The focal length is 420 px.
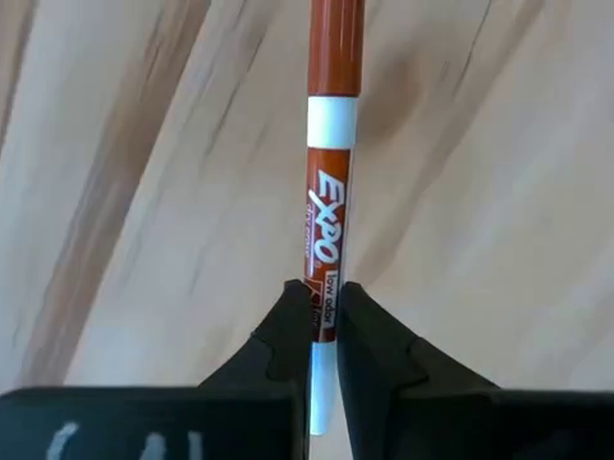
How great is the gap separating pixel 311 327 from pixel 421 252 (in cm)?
10.0

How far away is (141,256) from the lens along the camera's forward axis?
0.501 ft

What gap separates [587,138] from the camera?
0.516ft

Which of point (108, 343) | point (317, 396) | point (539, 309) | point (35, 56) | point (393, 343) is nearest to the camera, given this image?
point (393, 343)

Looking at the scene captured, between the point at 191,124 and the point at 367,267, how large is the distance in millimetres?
87

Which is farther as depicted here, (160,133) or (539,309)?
(539,309)

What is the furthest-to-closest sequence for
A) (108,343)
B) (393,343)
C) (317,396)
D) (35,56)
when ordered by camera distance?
(108,343), (35,56), (317,396), (393,343)

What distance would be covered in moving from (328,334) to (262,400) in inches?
2.41

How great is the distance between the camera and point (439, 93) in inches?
5.62

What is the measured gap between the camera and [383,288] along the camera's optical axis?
17.4 centimetres

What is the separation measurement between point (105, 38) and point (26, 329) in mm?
116

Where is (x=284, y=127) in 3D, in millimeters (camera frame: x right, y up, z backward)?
(-8, 35, -140)

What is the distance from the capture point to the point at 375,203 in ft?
0.514

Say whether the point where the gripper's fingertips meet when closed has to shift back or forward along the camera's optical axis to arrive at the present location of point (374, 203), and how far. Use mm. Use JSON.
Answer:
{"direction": "forward", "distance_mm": 47}

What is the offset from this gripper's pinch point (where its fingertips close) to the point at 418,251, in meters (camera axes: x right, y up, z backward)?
(0.039, 0.012, -0.059)

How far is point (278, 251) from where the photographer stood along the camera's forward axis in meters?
0.160

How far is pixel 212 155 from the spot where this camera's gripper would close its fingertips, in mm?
67

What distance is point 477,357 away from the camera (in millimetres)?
198

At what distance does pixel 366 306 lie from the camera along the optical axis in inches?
3.58

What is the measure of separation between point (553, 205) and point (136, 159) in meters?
0.159

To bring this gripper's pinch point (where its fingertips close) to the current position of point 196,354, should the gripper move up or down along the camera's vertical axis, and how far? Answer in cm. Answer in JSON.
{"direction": "down", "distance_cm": 3.3}

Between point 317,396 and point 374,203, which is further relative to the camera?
point 374,203

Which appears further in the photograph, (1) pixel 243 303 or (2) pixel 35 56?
(1) pixel 243 303

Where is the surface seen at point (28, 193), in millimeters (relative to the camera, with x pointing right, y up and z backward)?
(-95, 12, -137)

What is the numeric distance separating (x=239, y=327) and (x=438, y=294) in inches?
3.37

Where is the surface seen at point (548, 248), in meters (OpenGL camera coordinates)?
(0.101, -0.008, -0.176)

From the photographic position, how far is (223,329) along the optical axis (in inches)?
6.76
